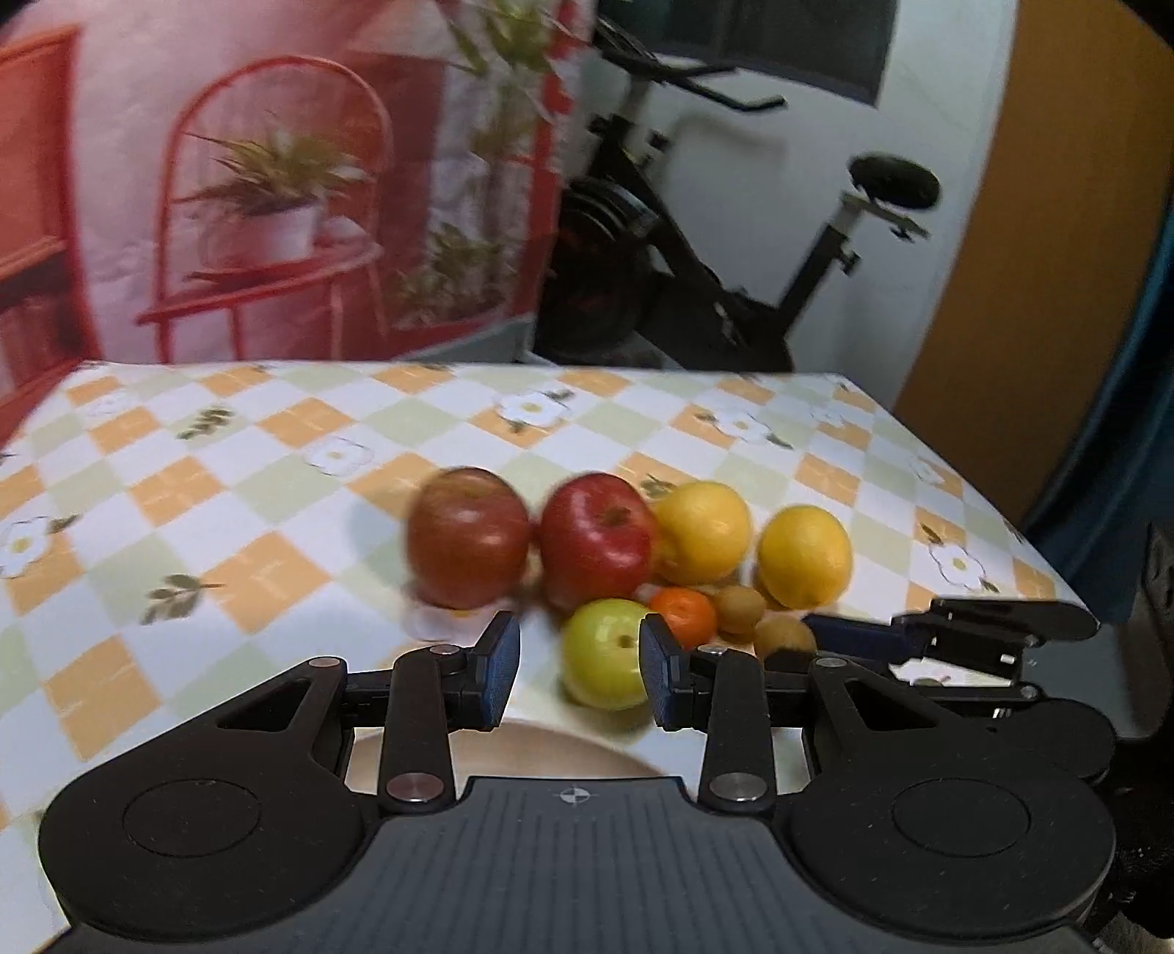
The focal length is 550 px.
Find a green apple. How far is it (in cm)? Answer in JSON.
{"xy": [601, 637], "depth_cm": 20.9}
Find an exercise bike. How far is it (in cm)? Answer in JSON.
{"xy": [605, 289], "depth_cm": 129.7}
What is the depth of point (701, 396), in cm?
48.4
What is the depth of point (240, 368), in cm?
40.3
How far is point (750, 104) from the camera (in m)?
1.056
